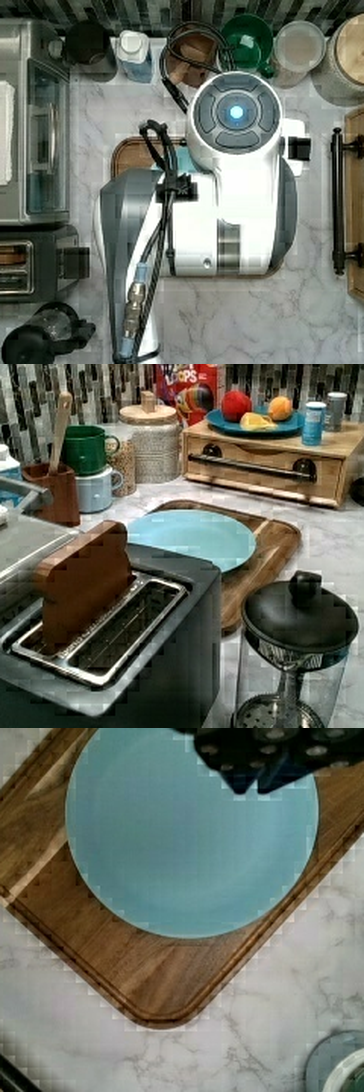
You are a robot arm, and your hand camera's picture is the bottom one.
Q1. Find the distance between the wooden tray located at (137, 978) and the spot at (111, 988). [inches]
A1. 1.1 inches

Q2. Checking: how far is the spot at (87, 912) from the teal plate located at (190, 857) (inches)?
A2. 4.9 inches

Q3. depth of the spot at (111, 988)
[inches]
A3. 19.3 inches

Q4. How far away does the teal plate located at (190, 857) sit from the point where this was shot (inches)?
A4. 18.9 inches

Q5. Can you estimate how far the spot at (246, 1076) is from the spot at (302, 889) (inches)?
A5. 8.0 inches

